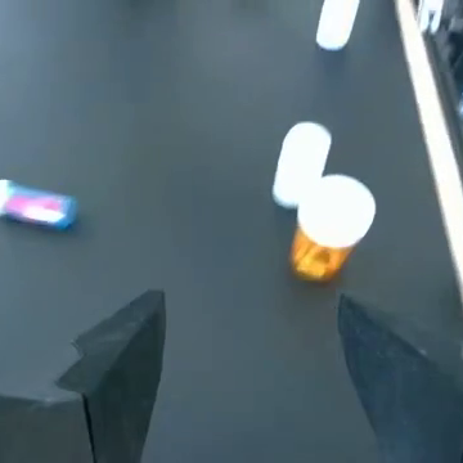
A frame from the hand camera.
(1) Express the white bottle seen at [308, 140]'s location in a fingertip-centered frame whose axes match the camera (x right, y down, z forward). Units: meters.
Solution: (0.055, -0.086, 0.185)
